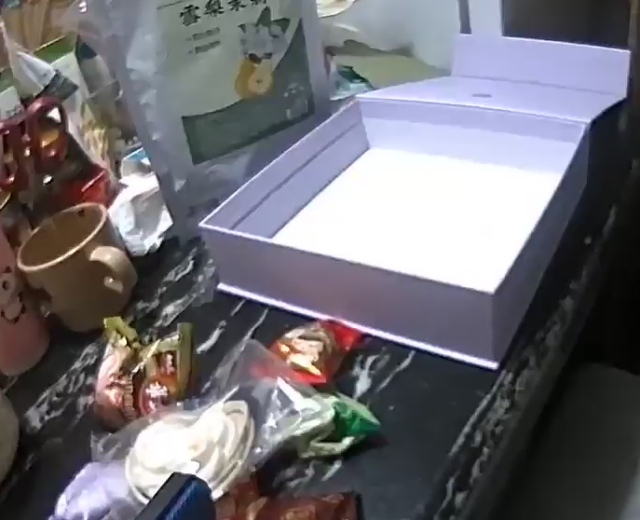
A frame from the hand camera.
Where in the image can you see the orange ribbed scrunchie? Can't see any orange ribbed scrunchie.
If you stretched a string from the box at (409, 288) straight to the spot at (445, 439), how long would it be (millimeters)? 85
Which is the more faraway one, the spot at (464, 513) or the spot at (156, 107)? spot at (156, 107)
